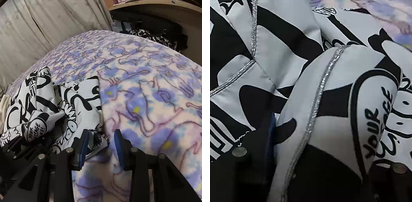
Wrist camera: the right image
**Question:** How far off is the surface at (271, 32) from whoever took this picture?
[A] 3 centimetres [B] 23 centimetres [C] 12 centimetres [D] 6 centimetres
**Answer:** C

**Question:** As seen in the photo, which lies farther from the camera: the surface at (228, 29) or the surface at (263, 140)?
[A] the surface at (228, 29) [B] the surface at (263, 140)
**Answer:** A

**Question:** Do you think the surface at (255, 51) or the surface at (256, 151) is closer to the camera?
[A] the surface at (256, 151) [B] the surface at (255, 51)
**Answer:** A

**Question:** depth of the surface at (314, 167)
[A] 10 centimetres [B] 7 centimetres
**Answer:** B

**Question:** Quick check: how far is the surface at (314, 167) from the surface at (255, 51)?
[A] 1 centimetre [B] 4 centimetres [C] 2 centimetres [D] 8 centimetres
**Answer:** D

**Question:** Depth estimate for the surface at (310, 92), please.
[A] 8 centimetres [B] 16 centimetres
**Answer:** A

